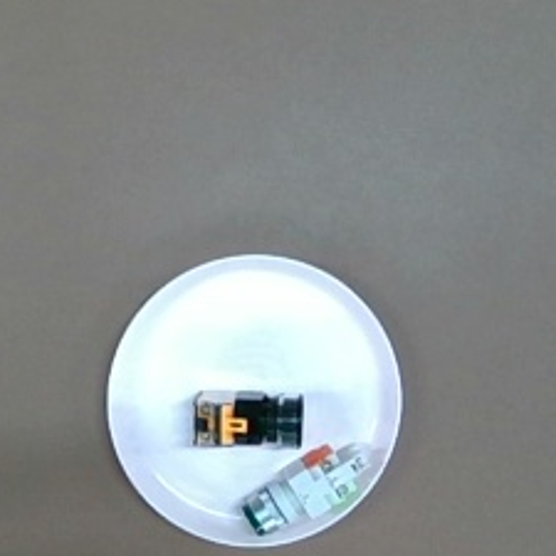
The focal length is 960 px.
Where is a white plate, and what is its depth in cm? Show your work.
Position in the image: (268, 324)
Edges: (254, 255), (254, 547)
Size in pixels = 547 - 255 = 292 px
Real size ≈ 18.5 cm
Depth = focal length * real size / size in pixels = 960 * 18.5 / 292 = 60.8 cm
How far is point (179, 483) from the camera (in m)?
0.625
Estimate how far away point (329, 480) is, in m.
0.588
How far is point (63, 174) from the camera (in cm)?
60.5
